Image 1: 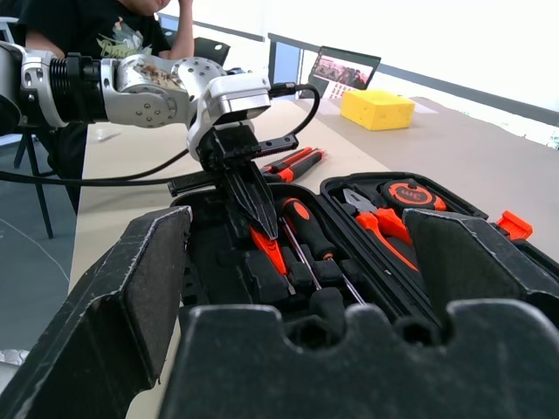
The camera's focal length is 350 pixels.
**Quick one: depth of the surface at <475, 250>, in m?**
0.069 m

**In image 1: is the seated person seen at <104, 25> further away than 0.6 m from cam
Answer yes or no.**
yes

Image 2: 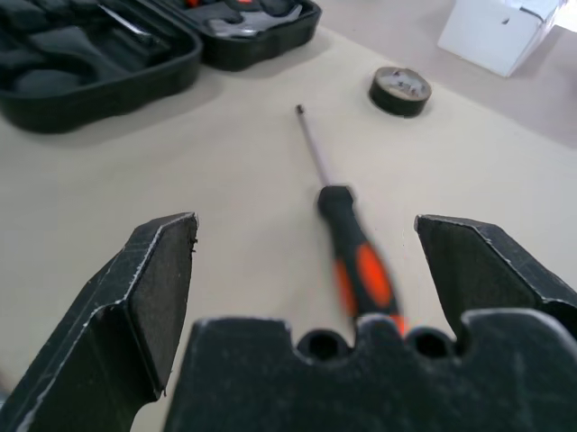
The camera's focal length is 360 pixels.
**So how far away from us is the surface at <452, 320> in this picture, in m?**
0.084 m

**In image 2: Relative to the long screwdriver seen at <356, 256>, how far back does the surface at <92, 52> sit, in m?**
0.064 m

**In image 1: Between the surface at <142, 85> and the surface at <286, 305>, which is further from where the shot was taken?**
the surface at <142, 85>

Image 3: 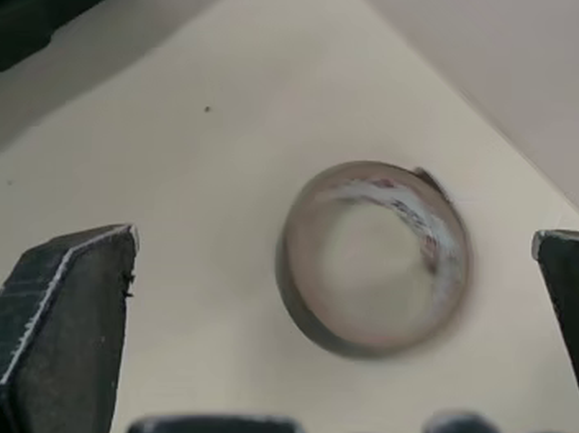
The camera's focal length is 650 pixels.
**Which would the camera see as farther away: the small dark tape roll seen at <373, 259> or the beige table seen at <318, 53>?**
the beige table

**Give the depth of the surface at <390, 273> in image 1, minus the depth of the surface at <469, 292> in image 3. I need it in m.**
0.069 m

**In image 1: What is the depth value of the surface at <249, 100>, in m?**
0.256 m

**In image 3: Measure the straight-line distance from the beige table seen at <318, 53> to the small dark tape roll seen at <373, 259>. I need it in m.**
0.069 m

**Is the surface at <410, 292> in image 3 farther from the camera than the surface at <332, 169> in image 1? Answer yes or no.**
no

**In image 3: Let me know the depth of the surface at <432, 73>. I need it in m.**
0.203 m

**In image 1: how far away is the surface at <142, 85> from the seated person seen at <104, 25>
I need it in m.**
0.783 m

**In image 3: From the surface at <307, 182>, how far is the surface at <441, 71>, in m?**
0.061 m

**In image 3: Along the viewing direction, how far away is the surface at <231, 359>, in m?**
0.159 m

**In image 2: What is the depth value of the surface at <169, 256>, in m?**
0.077 m

